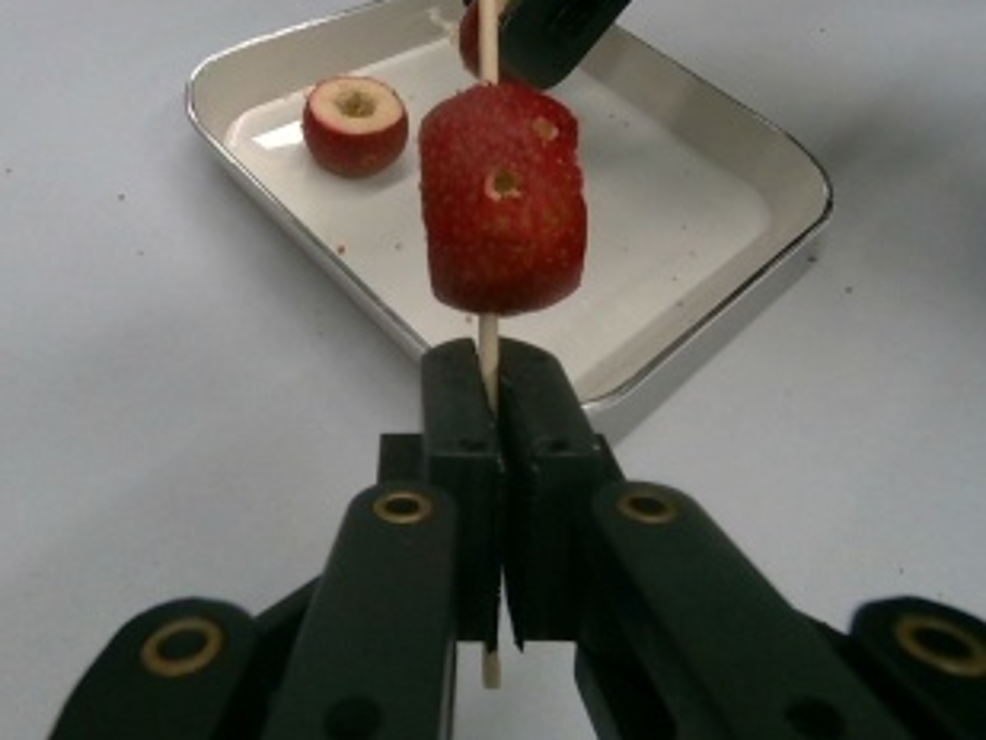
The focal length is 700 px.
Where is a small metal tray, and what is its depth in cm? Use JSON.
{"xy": [706, 186], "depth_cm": 22.1}
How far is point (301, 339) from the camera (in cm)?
16.8
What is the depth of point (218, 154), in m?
0.180
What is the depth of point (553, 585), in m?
0.075
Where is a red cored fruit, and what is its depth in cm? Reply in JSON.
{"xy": [352, 110], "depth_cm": 19.8}
